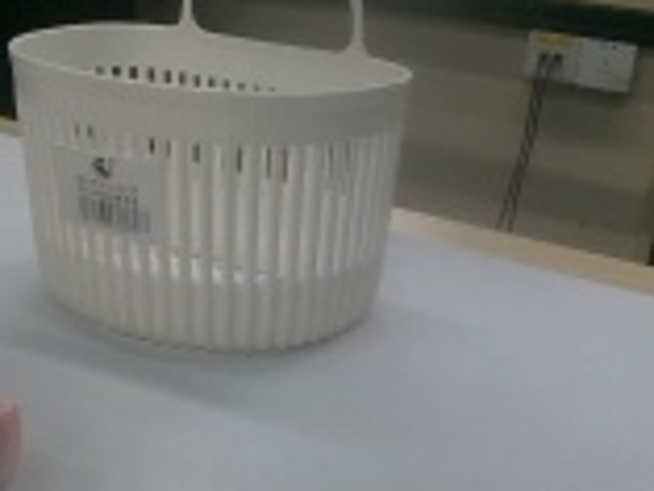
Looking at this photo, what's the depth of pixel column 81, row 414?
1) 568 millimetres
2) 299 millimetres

2

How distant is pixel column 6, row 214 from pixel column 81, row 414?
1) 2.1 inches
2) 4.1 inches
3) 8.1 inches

3

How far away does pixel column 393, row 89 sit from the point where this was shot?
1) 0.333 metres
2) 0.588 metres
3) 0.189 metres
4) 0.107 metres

1

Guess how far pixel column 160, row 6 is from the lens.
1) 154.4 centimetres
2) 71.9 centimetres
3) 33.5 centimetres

1

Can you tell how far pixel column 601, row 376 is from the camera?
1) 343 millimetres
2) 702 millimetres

1

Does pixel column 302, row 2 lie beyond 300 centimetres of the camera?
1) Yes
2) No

2

